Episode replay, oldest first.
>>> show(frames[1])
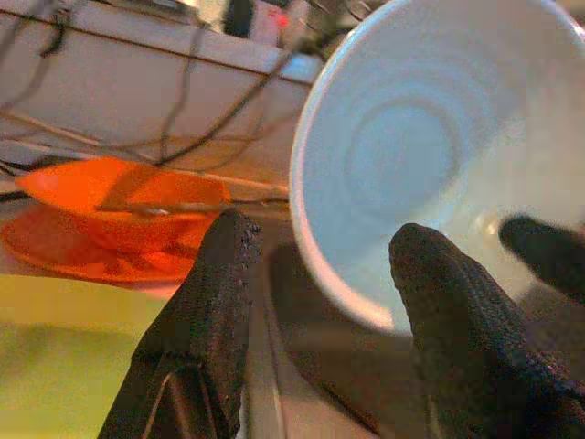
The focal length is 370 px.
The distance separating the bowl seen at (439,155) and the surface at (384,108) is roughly 3.6 centimetres.
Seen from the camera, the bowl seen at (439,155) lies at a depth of 16.6 centimetres.
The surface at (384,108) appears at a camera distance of 15.3 centimetres.
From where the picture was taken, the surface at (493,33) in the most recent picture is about 12.9 centimetres away.
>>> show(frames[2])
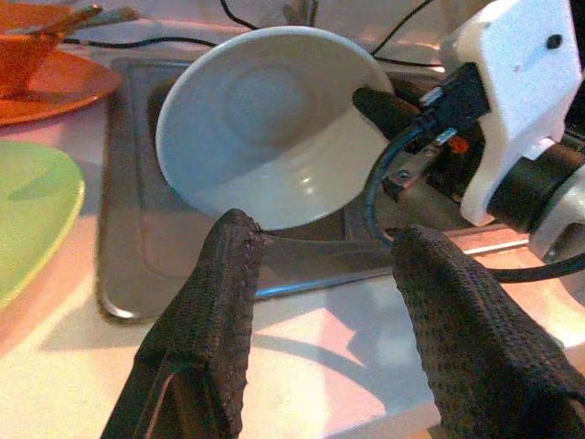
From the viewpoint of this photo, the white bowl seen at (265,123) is 26.9 centimetres away.
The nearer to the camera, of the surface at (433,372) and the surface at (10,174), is the surface at (433,372).
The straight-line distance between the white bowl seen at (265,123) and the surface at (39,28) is 18.3 centimetres.
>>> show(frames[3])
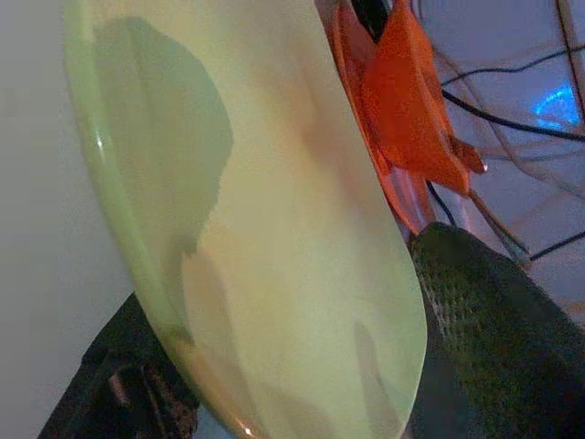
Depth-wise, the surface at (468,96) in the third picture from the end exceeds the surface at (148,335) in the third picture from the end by 8.9 centimetres.
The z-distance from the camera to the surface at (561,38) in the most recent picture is 40.8 centimetres.
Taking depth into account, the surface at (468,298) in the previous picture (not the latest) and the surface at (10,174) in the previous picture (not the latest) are 25.8 centimetres apart.
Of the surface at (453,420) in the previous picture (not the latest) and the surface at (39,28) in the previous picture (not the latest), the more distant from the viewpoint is the surface at (39,28) in the previous picture (not the latest).
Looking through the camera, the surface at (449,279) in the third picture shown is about 8.2 centimetres away.
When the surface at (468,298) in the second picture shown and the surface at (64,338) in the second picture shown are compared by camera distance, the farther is the surface at (64,338) in the second picture shown.
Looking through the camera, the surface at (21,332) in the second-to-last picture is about 15.5 centimetres away.
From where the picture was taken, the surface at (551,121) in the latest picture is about 44.0 centimetres away.
